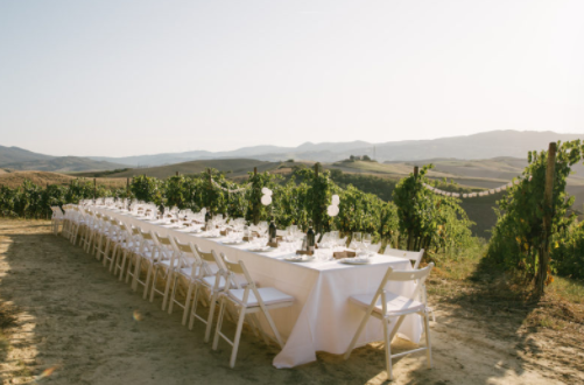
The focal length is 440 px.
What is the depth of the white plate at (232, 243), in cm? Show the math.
Opposite edges: (222, 243), (243, 242)
Real size ≈ 22.4 cm
Apparent size = √((243 - 222)² + (243 - 242)²) = 21 px
Depth = focal length · real size / apparent size = 440 · 22.4 / 21 = 469.3 cm
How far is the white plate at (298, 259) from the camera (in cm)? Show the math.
Opposite edges: (284, 258), (314, 258)
Real size ≈ 25.0 cm
Apparent size = 314 - 284 = 30 px
Depth = focal length · real size / apparent size = 440 · 25.0 / 30 = 366.7 cm
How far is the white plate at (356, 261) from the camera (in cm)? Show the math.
Opposite edges: (339, 261), (369, 261)
Real size ≈ 24.9 cm
Apparent size = 369 - 339 = 30 px
Depth = focal length · real size / apparent size = 440 · 24.9 / 30 = 365.2 cm
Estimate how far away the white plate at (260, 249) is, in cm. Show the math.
Opposite edges: (250, 251), (272, 248)
Real size ≈ 21.3 cm
Apparent size = √((272 - 250)² + (251 - 248)²) = 22 px
Depth = focal length · real size / apparent size = 440 · 21.3 / 22 = 426.0 cm
